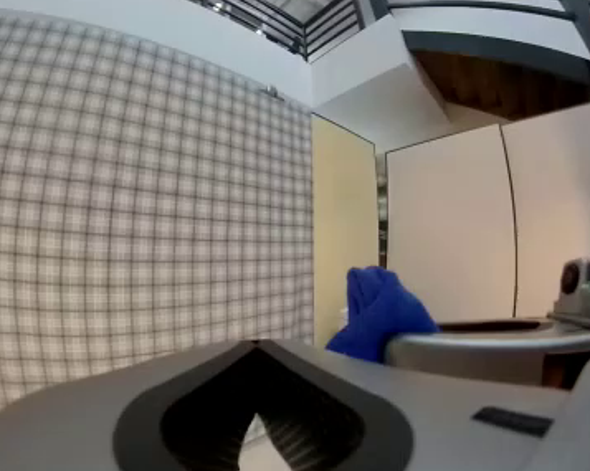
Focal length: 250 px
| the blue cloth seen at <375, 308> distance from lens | 5.1 inches |
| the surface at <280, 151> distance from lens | 45.7 inches |
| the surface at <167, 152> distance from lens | 30.7 inches |
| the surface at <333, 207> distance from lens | 55.3 inches |
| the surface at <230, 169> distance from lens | 37.9 inches |
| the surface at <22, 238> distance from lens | 17.9 inches |
